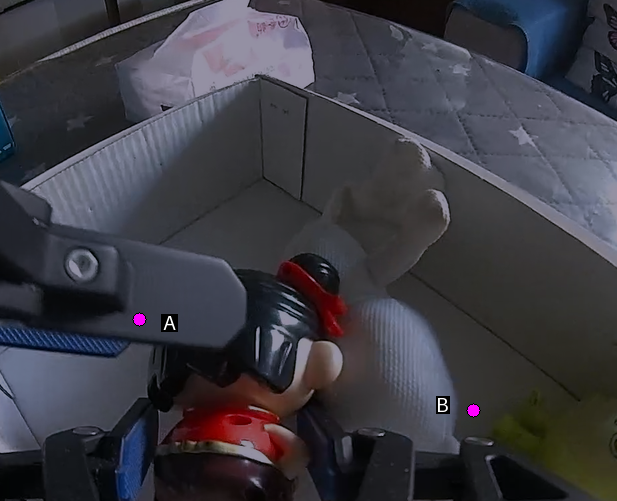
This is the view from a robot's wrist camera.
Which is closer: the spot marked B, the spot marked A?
the spot marked A
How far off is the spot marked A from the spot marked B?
approximately 150 mm
